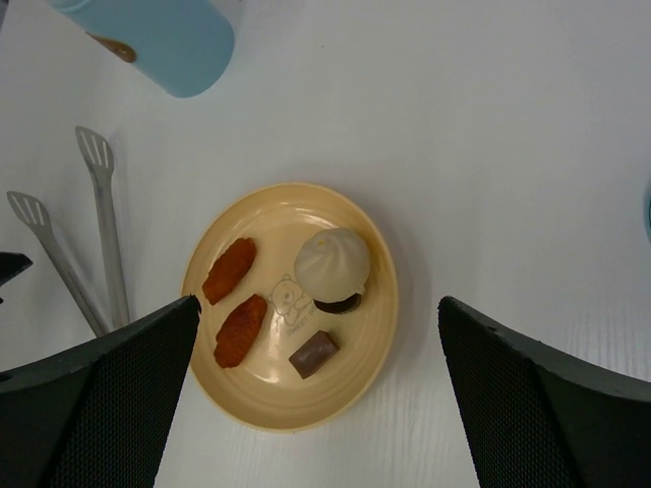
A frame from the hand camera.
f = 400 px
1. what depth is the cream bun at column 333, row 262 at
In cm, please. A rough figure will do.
Around 28 centimetres
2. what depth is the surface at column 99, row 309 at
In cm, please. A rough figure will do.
Around 43 centimetres
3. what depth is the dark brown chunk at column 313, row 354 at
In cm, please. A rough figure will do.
Around 30 centimetres
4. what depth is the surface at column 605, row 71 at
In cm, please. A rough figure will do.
Around 29 centimetres
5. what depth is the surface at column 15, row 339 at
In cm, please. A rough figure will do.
Around 47 centimetres
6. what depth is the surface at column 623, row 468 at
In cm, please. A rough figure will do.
Around 6 centimetres
